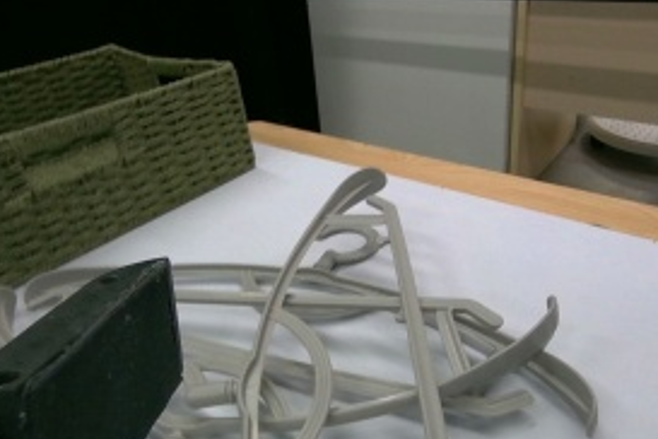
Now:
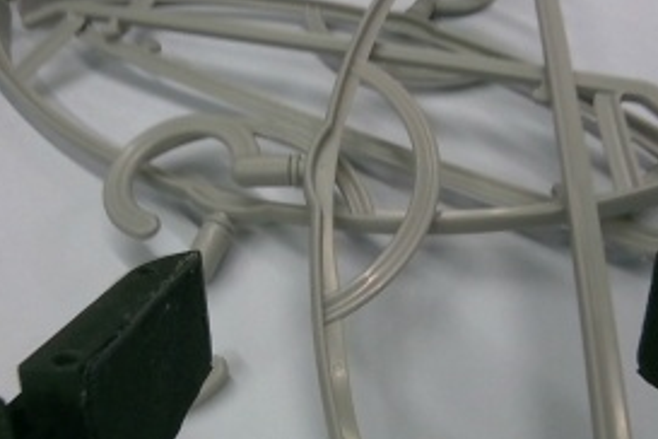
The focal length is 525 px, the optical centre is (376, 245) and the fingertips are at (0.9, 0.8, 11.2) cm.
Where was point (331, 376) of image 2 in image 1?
out of view
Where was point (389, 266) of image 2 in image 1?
out of view
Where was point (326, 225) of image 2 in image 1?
[253, 428]
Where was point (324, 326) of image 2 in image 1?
out of view
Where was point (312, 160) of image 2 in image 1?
[242, 382]
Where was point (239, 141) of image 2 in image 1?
[191, 375]
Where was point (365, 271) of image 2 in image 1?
out of view
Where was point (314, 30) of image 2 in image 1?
[248, 287]
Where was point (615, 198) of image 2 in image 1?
[450, 381]
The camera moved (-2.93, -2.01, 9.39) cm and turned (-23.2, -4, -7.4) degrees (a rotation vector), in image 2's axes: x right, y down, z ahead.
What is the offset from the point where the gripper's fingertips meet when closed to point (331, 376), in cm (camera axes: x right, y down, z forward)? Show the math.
Match in image 1: out of view, so can't triangulate
Depth by eye ≈ 18.6 cm
Right of the camera = (x - centre x) × depth / focal length = (331 - 376) × 18.6 / 525 = -1.6 cm
Down from the camera = (y - centre y) × depth / focal length = (376 - 245) × 18.6 / 525 = 4.6 cm
From the fingertips = (right, down, depth) - fingertips = (-1.6, 4.6, 18.6) - (0.9, 0.8, 11.2) = (-2.5, 3.8, 7.4) cm
If I closed now, would that point be between the fingertips? no
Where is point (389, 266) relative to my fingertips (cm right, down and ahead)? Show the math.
Match in image 1: out of view, so can't triangulate
Depth by eye ≈ 19.2 cm
Right of the camera = (x - centre x) × depth / focal length = (389 - 376) × 19.2 / 525 = 0.5 cm
Down from the camera = (y - centre y) × depth / focal length = (266 - 245) × 19.2 / 525 = 0.8 cm
From the fingertips = (right, down, depth) - fingertips = (0.5, 0.8, 19.2) - (0.9, 0.8, 11.2) = (-0.4, 0.0, 8.0) cm
If I closed now, would that point be between the fingertips? no
